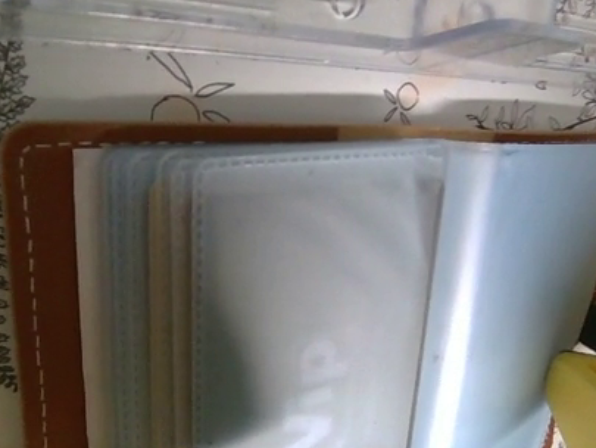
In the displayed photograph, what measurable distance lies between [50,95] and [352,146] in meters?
0.049

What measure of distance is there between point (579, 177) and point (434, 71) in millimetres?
47

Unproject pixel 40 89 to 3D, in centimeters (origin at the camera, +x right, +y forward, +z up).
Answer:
(-3.7, 8.2, 1.9)

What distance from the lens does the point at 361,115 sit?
0.117 metres

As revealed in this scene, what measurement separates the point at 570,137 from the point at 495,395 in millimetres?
71

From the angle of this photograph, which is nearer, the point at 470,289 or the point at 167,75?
the point at 167,75

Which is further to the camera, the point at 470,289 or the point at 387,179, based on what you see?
the point at 470,289

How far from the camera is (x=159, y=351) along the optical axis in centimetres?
8.9

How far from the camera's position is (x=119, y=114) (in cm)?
8.9

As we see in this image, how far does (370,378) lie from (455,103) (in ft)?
0.207

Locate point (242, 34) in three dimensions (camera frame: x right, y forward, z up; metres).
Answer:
(-0.009, 0.098, 0.032)

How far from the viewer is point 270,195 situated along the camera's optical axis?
0.091 metres

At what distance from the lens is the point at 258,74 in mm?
102

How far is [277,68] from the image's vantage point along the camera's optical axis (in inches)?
4.08

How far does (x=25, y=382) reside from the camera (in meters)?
0.088

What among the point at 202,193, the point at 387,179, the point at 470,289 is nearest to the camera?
the point at 202,193

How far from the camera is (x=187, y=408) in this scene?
0.091 metres
